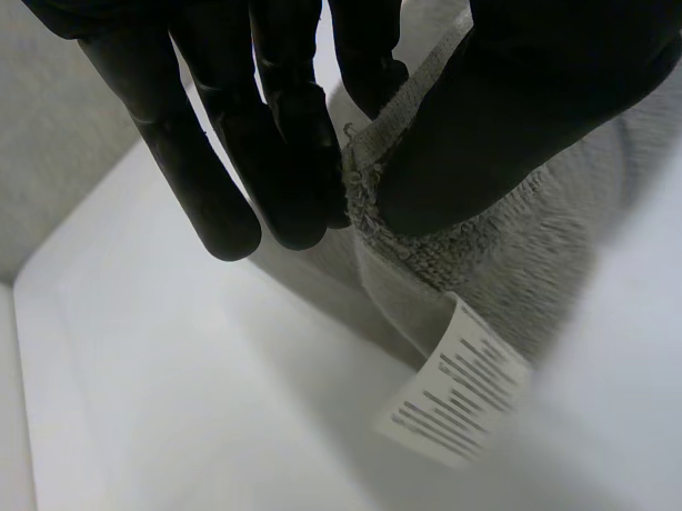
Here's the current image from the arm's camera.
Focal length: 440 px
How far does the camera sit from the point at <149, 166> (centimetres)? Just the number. 59.5
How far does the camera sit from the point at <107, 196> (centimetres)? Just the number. 61.2
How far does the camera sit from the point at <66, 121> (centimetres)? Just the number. 60.6
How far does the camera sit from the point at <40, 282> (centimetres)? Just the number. 57.0
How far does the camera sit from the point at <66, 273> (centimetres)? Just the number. 54.6
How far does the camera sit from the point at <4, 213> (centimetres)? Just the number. 60.4
